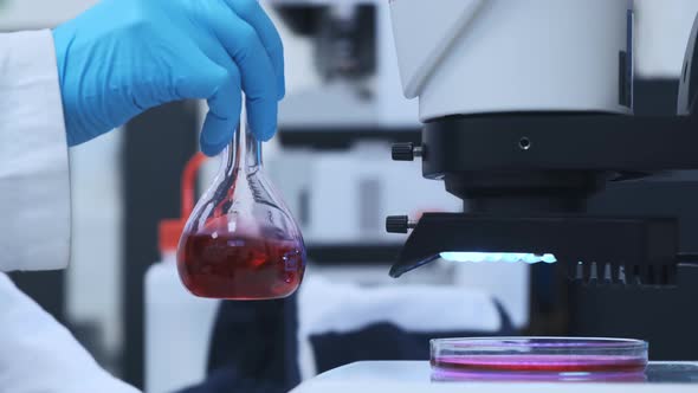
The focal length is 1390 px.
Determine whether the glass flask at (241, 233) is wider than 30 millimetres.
yes
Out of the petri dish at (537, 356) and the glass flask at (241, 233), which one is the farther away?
glass flask
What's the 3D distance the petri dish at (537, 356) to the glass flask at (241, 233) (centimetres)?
17.2
